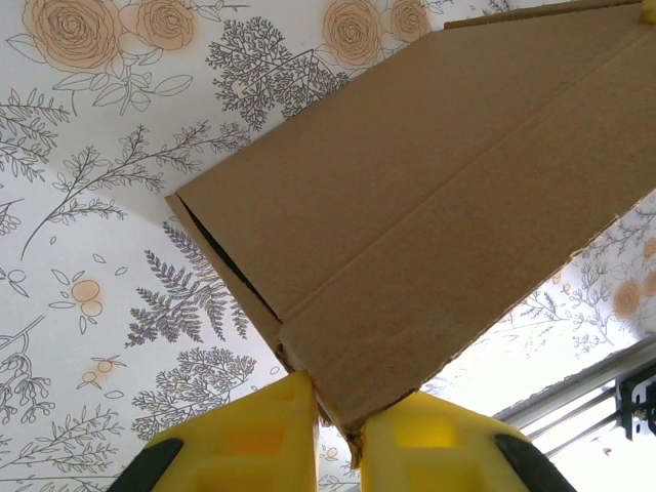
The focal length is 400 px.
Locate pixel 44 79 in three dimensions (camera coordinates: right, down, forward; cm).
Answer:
(-13.6, -7.9, 18.7)

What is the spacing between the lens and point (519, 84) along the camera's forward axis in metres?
0.15

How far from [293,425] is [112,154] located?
0.615ft

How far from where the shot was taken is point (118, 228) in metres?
0.21

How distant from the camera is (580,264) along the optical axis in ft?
1.16

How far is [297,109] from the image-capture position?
0.23m

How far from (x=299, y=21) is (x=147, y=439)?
0.26 meters

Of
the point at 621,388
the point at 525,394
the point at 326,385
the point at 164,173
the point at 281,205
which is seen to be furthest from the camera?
the point at 621,388

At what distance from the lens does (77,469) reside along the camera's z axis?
21.8cm

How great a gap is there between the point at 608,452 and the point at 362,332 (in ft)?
1.54

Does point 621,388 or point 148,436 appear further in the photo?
point 621,388

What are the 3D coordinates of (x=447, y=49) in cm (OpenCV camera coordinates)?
(6.3, -10.7, 21.5)

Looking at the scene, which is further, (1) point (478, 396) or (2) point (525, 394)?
(2) point (525, 394)

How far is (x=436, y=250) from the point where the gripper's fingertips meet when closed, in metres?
0.04

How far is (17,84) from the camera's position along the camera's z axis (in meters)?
0.18

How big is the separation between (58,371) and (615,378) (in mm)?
476

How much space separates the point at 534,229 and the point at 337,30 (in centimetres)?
19.2

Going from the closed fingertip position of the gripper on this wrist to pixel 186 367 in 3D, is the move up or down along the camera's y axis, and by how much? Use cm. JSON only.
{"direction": "down", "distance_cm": 3.6}

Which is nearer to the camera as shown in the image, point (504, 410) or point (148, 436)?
point (148, 436)

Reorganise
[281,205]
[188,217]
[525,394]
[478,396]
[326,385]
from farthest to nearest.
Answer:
[525,394], [478,396], [188,217], [281,205], [326,385]

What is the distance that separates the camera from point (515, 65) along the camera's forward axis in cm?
16.1

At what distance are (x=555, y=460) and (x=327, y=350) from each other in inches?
15.99

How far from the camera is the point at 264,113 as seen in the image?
0.23m

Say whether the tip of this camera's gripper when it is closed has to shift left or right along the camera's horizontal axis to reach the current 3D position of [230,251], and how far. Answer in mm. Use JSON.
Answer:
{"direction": "left", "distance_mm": 38}

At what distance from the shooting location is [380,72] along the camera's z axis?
23.6cm

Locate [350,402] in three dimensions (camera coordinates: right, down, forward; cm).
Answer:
(0.4, 3.1, 8.0)

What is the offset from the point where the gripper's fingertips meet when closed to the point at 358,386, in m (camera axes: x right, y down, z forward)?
(0.004, -0.006, -0.012)
